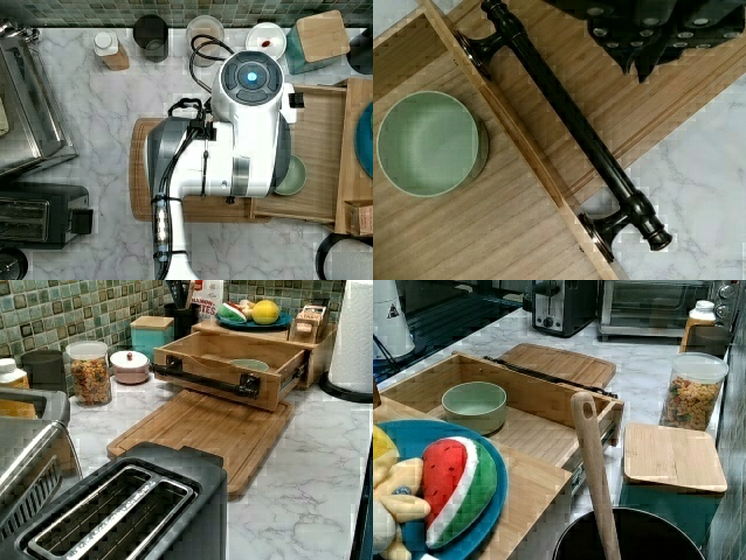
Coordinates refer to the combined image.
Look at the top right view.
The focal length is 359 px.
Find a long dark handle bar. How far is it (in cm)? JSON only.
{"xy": [570, 119], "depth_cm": 36.1}
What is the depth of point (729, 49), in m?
0.43
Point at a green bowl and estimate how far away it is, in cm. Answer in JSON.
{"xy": [430, 142], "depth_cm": 42.1}
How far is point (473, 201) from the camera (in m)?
0.42
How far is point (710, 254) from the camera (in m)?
0.42
